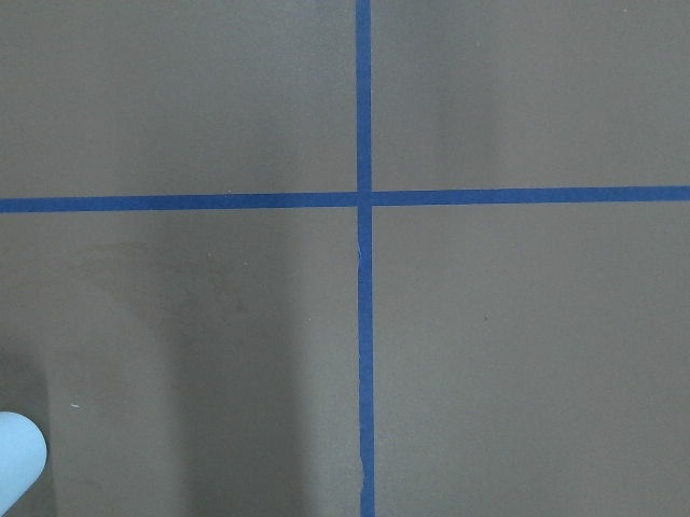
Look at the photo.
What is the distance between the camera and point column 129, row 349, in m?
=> 0.351 m.
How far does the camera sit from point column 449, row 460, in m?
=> 0.350 m.
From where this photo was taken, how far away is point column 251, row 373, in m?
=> 0.350 m.
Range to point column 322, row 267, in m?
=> 0.345 m.
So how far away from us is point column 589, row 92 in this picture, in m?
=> 0.336 m.
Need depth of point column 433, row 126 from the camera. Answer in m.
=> 0.339 m.
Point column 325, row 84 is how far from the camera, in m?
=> 0.340 m.
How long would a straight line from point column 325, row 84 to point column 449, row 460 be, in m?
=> 0.276 m.
